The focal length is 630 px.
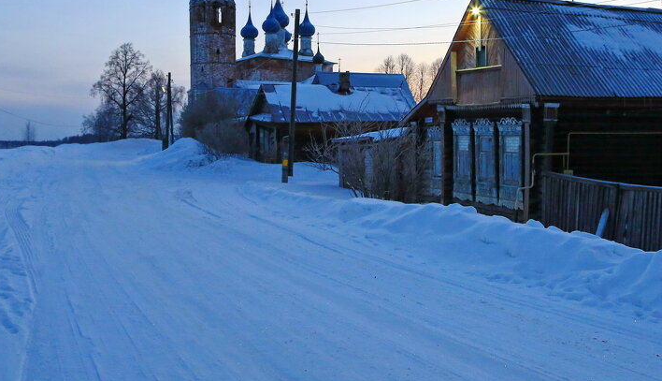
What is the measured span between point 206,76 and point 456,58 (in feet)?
181

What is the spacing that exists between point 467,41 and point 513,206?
4989 millimetres

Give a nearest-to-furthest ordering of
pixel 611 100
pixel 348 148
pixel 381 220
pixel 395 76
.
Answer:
pixel 381 220 → pixel 611 100 → pixel 348 148 → pixel 395 76

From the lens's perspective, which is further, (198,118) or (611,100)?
(198,118)

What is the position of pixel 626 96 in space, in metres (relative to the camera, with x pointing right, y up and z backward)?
(7.23, 2.28, -14.86)

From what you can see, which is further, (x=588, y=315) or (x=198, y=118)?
(x=198, y=118)

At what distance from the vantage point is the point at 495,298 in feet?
23.7

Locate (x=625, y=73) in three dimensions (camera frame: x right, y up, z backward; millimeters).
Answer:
(7586, 3011, -15661)

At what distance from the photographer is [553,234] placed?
8.75 meters

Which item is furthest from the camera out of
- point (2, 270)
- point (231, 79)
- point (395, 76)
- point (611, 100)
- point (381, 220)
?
point (231, 79)

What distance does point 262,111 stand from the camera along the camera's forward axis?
38.1 metres

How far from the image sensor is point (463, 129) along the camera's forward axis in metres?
18.3

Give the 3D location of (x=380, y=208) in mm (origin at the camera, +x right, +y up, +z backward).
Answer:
(1013, -350, -12836)

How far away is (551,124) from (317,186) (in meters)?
10.00

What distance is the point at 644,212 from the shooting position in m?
10.3

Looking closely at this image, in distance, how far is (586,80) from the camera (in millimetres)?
15093

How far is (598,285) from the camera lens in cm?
730

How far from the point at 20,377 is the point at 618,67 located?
49.9 feet

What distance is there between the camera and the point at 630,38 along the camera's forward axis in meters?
17.2

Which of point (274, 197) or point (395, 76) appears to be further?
point (395, 76)

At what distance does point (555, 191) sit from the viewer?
41.5 feet

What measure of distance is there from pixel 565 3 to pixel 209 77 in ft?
183

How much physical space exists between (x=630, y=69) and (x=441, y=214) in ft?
27.9
